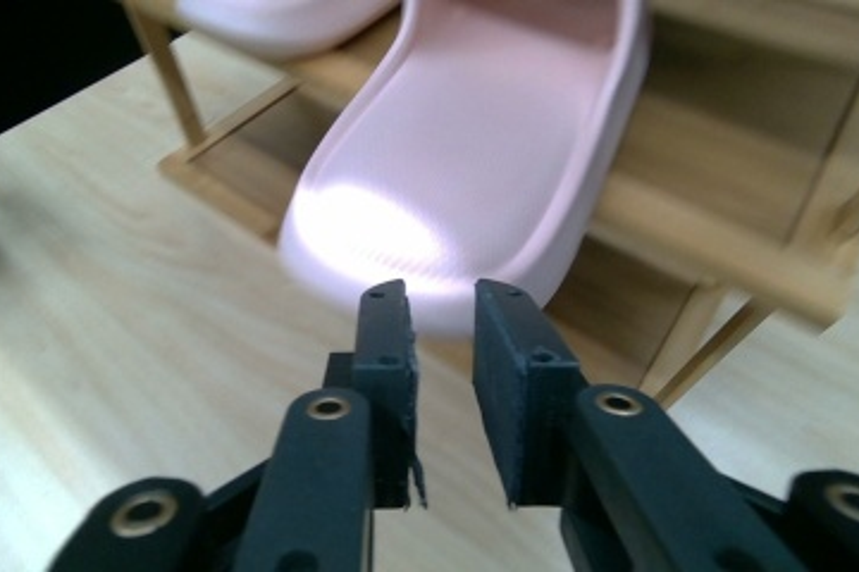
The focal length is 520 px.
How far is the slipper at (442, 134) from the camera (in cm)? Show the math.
True size ≈ 10.5 cm
Edges: (353, 100), (598, 194)
Apparent size = √((598 - 353)² + (194 - 100)²) = 262 px
Distance = focal length × true size / apparent size = 520 × 10.5 / 262 = 20.8 cm
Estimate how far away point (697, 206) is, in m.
0.193
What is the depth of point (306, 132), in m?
0.505
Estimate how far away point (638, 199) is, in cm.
19.4
